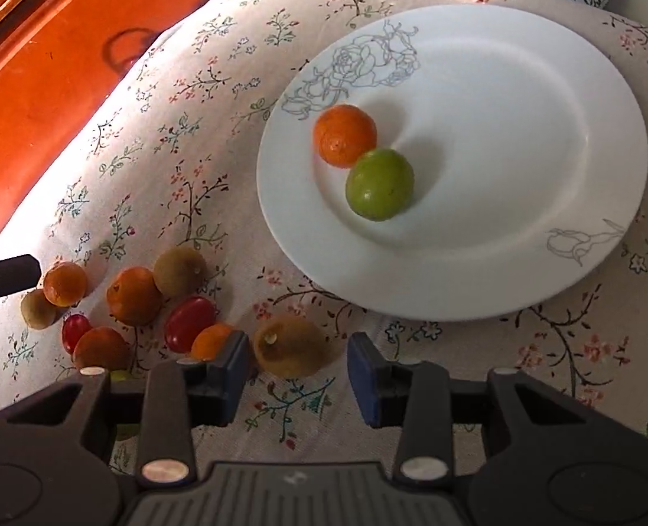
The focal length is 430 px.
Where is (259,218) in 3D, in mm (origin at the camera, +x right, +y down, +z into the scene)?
(-35, -24, 239)

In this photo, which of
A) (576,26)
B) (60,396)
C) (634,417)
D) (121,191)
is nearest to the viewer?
(60,396)

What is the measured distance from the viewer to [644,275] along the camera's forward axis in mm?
155

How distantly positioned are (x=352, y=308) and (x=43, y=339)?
218 mm

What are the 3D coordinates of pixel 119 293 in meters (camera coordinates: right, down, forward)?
(-0.109, 0.018, 0.218)

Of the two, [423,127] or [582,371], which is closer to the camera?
[582,371]

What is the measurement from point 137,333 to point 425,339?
15.8 centimetres

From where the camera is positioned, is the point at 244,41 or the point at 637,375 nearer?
the point at 637,375

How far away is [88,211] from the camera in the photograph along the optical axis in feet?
0.996

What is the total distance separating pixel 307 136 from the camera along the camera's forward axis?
0.239 metres

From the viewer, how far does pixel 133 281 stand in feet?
0.720

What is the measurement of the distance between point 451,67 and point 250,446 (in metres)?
0.228

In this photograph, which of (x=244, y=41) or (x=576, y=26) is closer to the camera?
(x=576, y=26)

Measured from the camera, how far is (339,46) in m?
0.259

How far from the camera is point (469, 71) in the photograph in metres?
0.227

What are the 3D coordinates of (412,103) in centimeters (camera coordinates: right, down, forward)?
(5.1, -8.9, 23.2)

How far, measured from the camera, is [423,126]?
222mm

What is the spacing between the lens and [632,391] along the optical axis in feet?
0.452

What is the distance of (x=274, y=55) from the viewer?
0.999ft

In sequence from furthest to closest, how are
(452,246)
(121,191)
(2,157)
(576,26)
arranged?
(2,157)
(121,191)
(576,26)
(452,246)

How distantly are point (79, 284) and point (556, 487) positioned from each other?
27.9 cm

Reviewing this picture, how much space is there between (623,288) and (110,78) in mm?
449

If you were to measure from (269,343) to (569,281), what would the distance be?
0.122m
